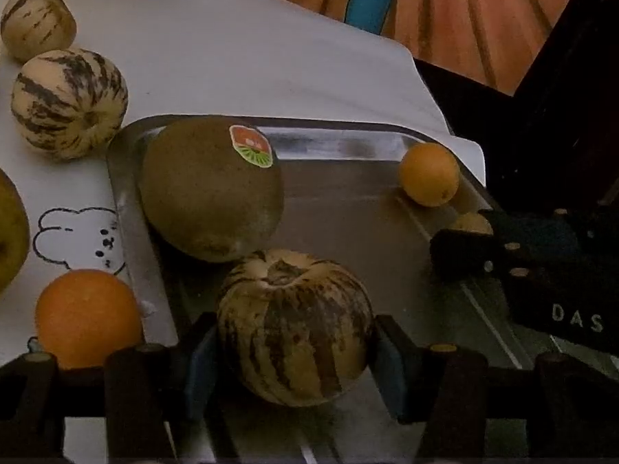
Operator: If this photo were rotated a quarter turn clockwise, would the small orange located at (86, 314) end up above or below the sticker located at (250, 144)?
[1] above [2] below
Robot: [1] above
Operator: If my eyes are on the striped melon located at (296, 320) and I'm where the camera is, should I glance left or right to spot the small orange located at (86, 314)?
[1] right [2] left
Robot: [2] left
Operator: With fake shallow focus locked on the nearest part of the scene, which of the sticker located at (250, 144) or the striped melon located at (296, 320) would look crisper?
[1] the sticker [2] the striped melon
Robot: [2] the striped melon
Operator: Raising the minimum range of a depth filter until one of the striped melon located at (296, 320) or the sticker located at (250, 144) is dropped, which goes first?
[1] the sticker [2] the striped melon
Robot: [2] the striped melon
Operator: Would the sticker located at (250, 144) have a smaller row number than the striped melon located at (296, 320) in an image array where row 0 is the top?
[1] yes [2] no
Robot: [1] yes
